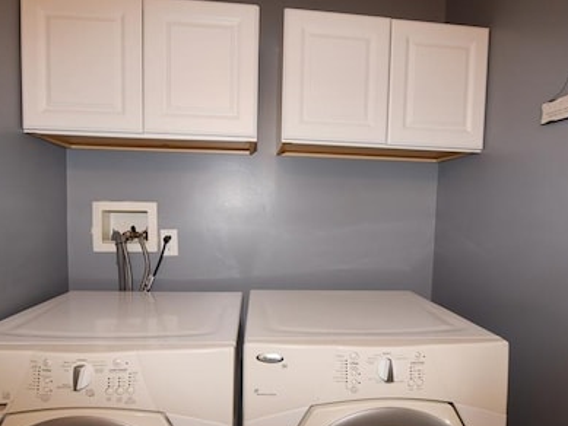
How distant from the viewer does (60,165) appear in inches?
62.5

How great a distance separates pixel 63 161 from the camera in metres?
1.62

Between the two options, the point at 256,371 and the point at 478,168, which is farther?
the point at 478,168

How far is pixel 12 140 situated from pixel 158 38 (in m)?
0.62

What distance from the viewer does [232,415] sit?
862 millimetres

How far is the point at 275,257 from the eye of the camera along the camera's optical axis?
5.63ft

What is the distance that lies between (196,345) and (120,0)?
1205 millimetres

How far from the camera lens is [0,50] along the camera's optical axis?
1.17m

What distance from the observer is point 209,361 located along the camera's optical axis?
870mm

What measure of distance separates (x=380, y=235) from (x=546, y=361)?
0.86 m

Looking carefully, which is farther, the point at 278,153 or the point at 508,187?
the point at 278,153

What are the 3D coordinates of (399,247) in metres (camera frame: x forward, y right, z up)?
(1.78, 0.60, -0.19)

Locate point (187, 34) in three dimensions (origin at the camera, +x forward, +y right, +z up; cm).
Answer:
(131, -34, 63)

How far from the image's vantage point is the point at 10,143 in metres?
1.22

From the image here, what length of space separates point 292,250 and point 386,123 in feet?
2.38

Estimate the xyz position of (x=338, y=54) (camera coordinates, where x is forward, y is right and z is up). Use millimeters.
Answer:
(1363, 205, 586)

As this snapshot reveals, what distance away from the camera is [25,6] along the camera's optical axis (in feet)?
4.13

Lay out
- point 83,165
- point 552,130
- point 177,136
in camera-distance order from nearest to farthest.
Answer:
point 552,130
point 177,136
point 83,165

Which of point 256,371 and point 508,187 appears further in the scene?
point 508,187

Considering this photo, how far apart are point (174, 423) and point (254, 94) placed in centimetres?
110

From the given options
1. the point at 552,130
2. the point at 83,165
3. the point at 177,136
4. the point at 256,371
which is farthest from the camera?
the point at 83,165

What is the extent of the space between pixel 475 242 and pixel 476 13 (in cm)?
98

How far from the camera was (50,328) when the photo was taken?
3.32 ft
